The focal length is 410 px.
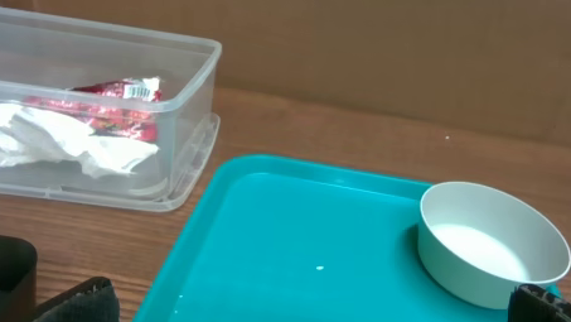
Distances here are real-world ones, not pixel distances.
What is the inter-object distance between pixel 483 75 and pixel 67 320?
1.931ft

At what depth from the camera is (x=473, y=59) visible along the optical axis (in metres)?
0.54

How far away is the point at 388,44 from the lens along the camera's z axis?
21.69 inches

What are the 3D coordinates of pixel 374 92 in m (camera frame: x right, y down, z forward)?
(0.131, -0.099, 0.589)

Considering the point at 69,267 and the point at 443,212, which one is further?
the point at 443,212

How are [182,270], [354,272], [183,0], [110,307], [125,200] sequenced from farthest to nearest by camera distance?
[183,0]
[125,200]
[354,272]
[182,270]
[110,307]

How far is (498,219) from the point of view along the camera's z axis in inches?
14.39

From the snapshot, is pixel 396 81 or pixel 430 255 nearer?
pixel 430 255

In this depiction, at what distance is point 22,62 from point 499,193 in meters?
0.52

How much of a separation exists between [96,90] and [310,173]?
0.819ft

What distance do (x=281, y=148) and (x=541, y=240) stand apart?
0.923ft

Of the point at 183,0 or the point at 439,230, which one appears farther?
the point at 183,0

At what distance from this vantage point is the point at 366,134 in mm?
542

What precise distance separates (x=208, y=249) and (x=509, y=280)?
225mm

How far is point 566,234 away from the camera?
0.40m

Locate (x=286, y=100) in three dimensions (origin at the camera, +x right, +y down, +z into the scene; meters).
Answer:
(0.003, -0.089, 0.603)

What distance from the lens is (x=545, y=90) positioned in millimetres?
550

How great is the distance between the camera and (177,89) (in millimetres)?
468

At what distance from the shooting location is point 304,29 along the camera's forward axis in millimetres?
558

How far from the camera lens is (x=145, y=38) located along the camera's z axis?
44.7 cm

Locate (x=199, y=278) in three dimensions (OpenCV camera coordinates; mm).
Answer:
(-62, 86, 307)

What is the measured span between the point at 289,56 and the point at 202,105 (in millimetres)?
214

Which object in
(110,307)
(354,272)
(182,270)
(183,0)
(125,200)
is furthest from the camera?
(183,0)
